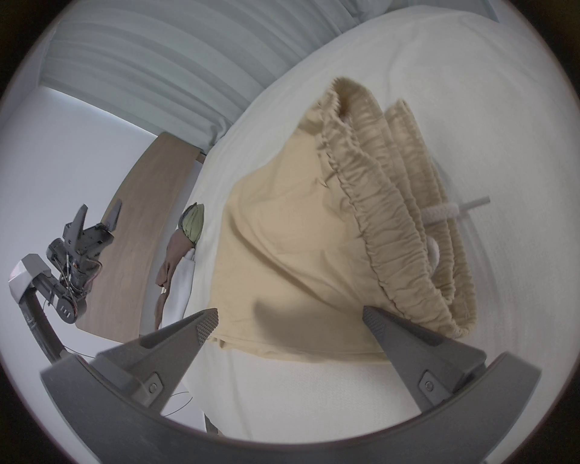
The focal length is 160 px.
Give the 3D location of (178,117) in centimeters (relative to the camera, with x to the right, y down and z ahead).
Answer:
(-85.7, -88.9, 88.0)

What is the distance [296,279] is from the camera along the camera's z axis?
4.53 inches

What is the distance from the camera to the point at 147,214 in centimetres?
77.1

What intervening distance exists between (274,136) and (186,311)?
473mm

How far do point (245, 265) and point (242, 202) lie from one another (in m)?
0.100

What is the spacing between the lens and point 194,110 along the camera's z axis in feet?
2.878

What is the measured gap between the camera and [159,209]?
842mm

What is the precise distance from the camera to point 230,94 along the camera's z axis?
83.1 cm

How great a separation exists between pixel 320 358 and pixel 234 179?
398 millimetres

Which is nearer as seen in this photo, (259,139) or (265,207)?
(265,207)

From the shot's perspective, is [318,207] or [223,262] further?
[223,262]

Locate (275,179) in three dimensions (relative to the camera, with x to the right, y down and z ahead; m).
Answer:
(-0.016, -0.063, 0.179)

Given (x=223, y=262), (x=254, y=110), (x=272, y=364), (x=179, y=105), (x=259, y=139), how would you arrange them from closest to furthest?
(x=272, y=364)
(x=223, y=262)
(x=259, y=139)
(x=254, y=110)
(x=179, y=105)

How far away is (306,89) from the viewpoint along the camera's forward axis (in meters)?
0.312

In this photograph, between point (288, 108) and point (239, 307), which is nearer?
point (239, 307)

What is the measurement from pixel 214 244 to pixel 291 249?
254mm

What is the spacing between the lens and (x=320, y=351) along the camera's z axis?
0.094 meters

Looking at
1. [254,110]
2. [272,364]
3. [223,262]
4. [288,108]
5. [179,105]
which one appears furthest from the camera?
[179,105]

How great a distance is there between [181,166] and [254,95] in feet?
2.514

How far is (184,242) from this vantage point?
0.450 meters

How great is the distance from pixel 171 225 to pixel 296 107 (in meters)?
1.004

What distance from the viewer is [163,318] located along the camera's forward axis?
35.8 cm

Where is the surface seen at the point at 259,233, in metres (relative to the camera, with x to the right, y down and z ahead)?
(-0.030, 0.001, 0.155)
